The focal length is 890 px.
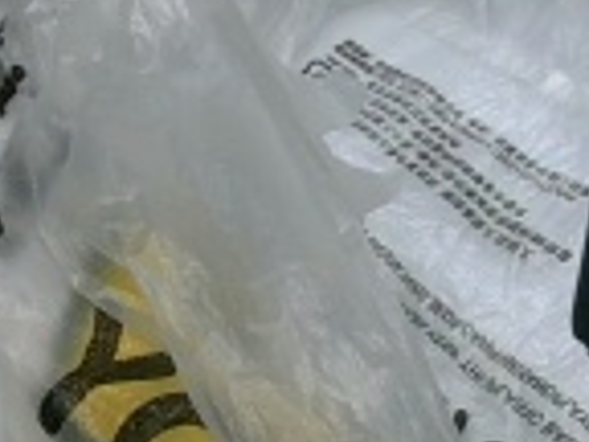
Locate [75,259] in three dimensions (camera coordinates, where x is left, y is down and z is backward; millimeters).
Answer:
(41, 7, -163)

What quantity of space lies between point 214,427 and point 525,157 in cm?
14.4

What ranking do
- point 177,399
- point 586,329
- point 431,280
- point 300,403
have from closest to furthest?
1. point 586,329
2. point 300,403
3. point 177,399
4. point 431,280

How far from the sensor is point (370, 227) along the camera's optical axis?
0.234 metres

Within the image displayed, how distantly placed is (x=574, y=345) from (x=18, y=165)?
129mm

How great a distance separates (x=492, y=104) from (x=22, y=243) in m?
0.150

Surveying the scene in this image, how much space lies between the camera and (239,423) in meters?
0.132

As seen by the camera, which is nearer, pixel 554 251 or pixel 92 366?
pixel 92 366

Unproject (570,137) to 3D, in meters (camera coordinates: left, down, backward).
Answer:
(-0.075, -0.023, -0.253)

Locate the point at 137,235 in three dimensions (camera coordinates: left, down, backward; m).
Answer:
(0.028, 0.002, -0.153)

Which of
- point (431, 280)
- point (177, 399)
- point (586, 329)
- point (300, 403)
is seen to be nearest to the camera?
point (586, 329)

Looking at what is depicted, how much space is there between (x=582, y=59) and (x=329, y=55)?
0.075m

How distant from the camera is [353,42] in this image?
28.5 cm

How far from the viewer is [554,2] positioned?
29.0 centimetres

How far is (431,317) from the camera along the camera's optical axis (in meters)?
0.216

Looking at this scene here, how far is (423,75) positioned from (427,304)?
3.32 inches

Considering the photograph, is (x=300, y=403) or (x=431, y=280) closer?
(x=300, y=403)

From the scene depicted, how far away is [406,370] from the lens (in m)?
0.131

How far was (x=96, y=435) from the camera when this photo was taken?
15.2 cm

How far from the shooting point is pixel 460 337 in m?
0.212

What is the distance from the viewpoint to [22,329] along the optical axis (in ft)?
0.535

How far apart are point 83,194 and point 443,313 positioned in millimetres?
96
